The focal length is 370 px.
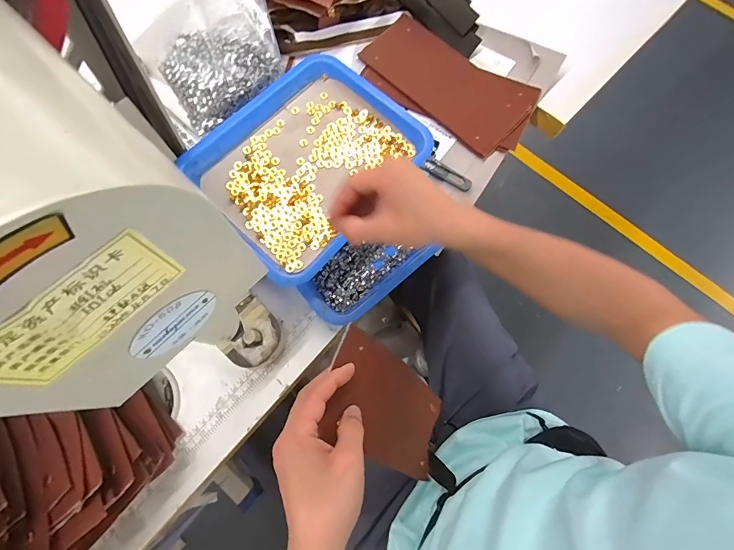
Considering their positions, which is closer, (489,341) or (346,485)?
(346,485)

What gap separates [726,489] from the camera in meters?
0.217

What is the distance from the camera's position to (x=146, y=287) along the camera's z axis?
169 mm

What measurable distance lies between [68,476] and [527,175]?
1.411 m

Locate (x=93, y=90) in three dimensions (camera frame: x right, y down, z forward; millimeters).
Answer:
(-131, -88, 177)

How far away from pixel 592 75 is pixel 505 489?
3.795 feet

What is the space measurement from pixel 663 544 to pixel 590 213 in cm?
129.4

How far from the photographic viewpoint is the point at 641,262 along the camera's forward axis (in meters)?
1.285

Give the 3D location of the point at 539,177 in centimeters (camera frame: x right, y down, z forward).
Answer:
(61.5, -34.7, 132.1)

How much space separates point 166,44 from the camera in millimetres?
517

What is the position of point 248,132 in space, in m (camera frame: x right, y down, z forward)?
(-0.158, -0.190, 0.494)

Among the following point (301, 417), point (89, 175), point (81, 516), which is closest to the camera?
point (89, 175)

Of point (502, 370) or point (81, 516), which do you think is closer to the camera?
point (81, 516)

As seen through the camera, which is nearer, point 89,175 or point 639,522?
point 89,175

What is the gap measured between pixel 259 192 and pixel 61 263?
369 millimetres

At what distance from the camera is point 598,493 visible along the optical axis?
0.276 metres

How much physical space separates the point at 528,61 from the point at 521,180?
84.8 cm

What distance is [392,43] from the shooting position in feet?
1.866

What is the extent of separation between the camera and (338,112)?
0.516 meters

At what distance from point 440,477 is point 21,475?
0.444 metres

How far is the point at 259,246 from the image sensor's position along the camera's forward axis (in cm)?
45.5

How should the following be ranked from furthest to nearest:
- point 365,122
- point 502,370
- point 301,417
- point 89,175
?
1. point 502,370
2. point 365,122
3. point 301,417
4. point 89,175

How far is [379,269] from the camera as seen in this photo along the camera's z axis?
19.22 inches
